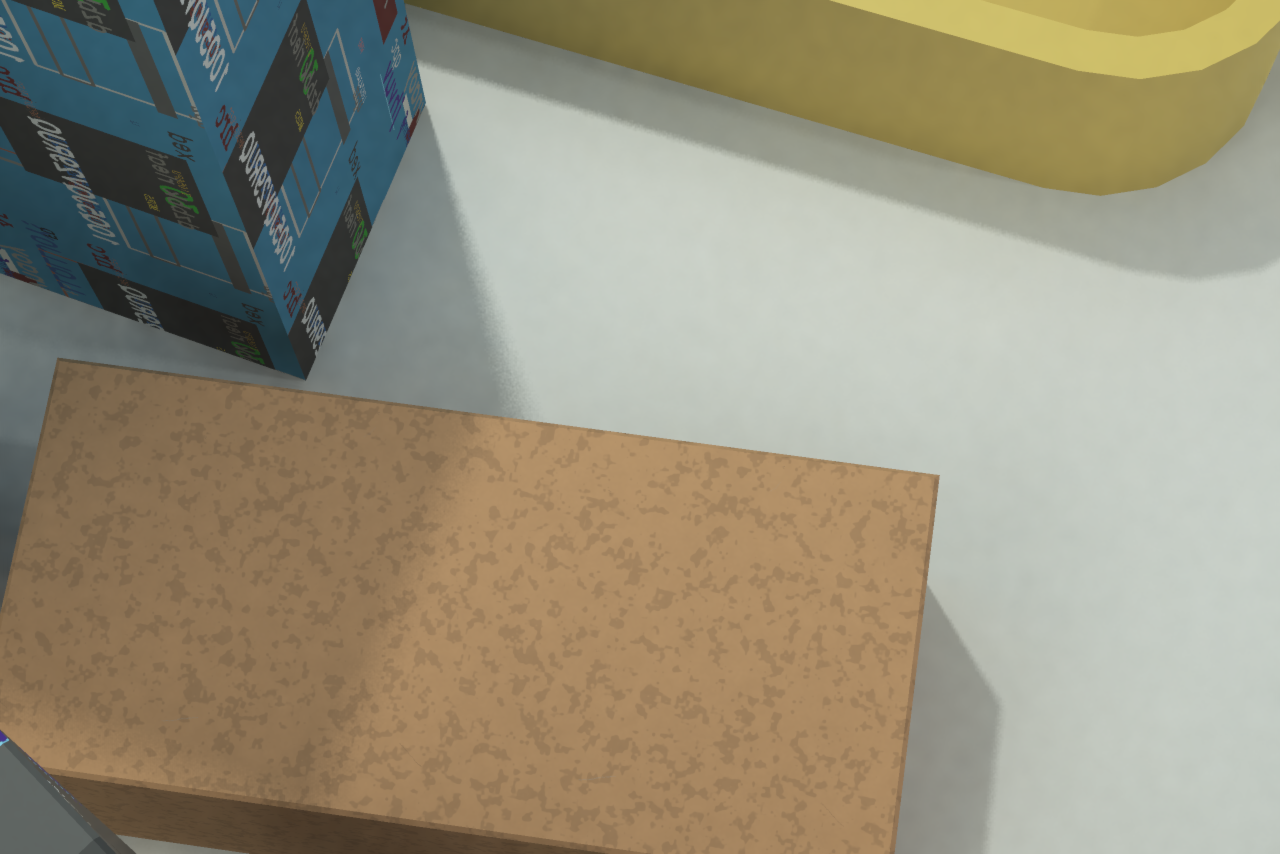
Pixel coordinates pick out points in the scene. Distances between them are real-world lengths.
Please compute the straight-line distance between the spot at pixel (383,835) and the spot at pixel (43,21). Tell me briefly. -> Just about 0.141 m.
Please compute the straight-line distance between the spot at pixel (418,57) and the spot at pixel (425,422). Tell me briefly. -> Just about 0.107 m.
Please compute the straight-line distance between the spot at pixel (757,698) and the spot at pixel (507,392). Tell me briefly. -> Just about 0.099 m.
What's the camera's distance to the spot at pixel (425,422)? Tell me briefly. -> That's 0.462 m.
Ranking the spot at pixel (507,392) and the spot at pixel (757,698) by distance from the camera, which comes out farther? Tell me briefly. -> My answer is the spot at pixel (507,392).
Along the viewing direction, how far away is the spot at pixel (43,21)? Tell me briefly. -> 0.399 m.
